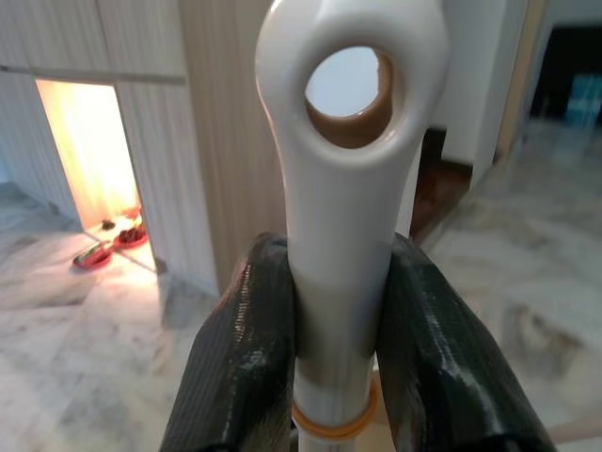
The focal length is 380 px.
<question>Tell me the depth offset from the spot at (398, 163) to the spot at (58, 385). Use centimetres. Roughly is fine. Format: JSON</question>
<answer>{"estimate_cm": 97}</answer>
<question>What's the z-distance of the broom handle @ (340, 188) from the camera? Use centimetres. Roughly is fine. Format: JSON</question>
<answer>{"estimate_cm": 6}</answer>
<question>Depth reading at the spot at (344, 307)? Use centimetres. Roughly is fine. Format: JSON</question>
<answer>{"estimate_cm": 7}</answer>
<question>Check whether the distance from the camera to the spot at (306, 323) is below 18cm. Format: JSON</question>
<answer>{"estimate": true}</answer>
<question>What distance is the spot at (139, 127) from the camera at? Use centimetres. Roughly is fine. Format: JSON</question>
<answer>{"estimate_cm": 117}</answer>
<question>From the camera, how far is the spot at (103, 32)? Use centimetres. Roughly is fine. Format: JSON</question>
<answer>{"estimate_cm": 110}</answer>
